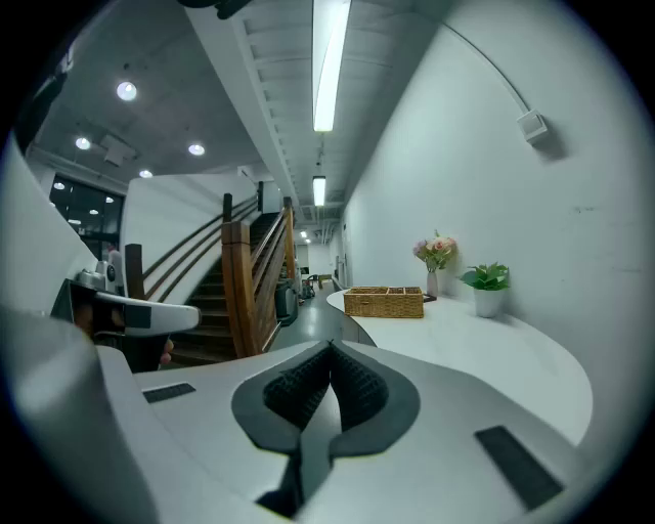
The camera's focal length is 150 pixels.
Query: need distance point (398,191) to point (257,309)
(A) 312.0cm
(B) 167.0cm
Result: (B)
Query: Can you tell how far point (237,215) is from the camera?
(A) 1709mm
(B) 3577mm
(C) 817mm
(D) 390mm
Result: (B)
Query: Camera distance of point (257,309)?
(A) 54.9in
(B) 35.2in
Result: (A)
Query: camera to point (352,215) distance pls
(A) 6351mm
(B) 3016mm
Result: (B)
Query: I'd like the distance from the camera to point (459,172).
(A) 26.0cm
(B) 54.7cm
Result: (B)
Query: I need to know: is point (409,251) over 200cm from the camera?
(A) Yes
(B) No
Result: (B)
